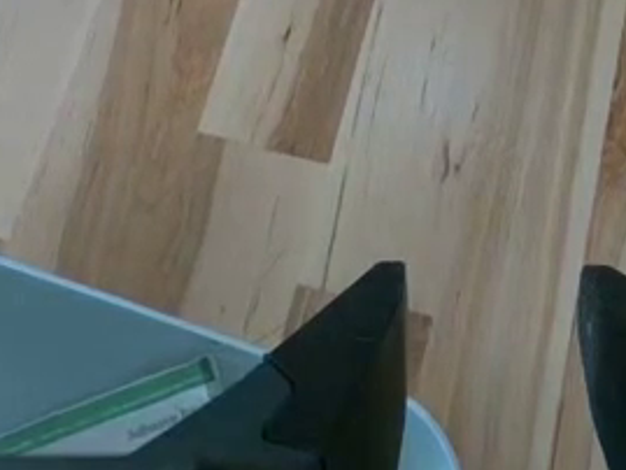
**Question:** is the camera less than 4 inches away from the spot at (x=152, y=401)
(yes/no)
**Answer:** no

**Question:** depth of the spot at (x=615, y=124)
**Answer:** 24.4 centimetres

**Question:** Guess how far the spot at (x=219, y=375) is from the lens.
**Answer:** 23.2 centimetres

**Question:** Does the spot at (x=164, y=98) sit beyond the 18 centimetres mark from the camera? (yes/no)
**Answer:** yes

